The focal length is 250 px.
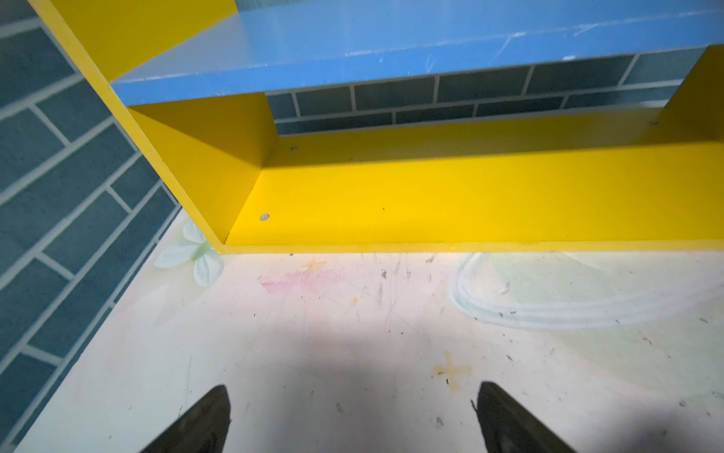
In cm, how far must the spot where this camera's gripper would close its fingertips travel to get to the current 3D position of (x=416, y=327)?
10.5

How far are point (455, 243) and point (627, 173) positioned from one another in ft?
0.612

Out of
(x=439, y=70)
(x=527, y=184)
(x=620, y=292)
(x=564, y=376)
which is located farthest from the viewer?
(x=527, y=184)

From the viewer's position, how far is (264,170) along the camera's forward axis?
32.1 cm

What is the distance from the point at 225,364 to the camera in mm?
189

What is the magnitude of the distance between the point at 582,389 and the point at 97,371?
13.53 inches

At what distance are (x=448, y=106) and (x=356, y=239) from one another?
0.944 ft

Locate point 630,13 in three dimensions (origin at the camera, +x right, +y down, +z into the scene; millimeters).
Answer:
(120, -94, 110)

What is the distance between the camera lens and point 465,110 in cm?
39.0

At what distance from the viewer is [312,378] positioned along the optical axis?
0.175 metres

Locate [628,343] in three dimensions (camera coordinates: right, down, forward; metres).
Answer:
(0.179, 0.057, 0.164)

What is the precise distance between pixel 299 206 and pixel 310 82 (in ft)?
0.473

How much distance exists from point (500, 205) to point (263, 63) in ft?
0.723

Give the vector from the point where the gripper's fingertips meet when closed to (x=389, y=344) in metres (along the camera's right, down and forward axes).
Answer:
(0.028, 0.014, 0.088)

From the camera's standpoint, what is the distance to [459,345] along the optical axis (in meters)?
0.175

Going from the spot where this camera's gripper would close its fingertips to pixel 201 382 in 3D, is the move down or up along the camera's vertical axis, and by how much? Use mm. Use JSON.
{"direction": "down", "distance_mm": 40}

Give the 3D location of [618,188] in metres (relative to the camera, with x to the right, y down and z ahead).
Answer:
(0.245, -0.051, 0.233)

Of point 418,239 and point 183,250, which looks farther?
point 183,250

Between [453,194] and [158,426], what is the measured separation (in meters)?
0.294

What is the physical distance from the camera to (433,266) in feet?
0.713

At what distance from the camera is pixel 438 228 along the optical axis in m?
0.230

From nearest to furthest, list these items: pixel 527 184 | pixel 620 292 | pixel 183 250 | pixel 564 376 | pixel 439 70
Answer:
pixel 439 70 < pixel 564 376 < pixel 620 292 < pixel 527 184 < pixel 183 250

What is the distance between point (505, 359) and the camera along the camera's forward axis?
0.547 feet

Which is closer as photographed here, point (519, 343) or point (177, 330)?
point (519, 343)

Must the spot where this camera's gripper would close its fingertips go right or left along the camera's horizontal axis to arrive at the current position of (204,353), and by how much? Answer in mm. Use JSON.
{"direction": "left", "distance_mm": 113}

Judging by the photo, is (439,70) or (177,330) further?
(177,330)

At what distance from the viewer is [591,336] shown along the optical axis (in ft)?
0.553
